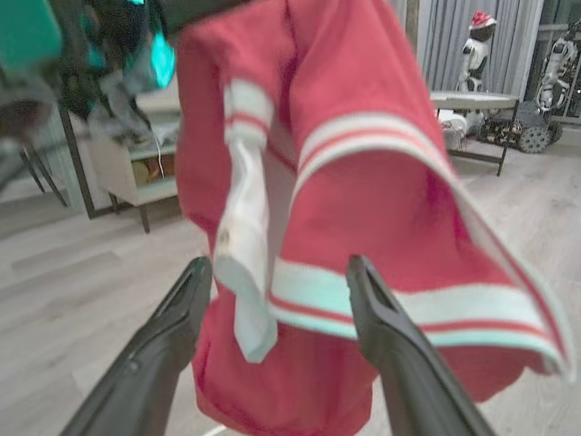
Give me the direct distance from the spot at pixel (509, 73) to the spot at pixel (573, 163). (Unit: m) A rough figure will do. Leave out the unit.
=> 1.2
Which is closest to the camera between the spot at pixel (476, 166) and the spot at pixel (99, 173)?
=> spot at pixel (99, 173)
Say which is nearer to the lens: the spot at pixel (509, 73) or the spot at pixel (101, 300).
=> spot at pixel (101, 300)
